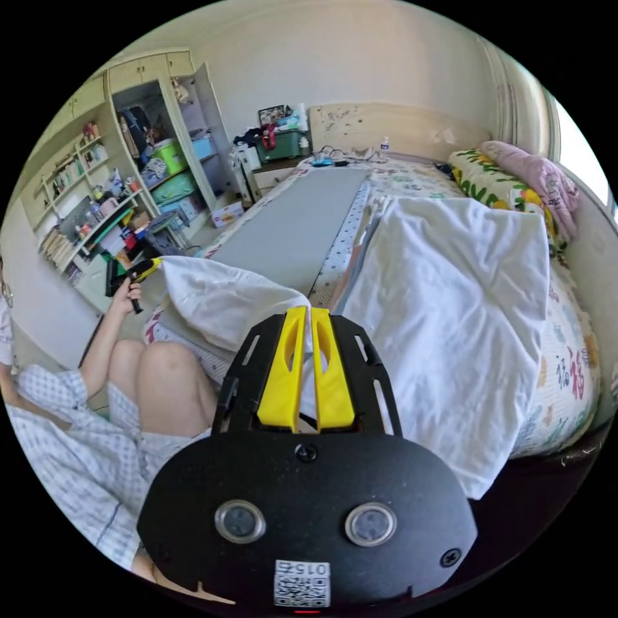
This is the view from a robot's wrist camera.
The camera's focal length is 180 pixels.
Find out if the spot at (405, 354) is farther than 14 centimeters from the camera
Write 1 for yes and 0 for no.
1
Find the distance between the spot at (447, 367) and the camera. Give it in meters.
0.214 meters
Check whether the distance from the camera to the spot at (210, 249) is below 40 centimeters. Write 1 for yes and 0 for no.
0
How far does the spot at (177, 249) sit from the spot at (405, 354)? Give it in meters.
2.863 meters
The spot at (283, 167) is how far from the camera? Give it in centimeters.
191.7 centimeters
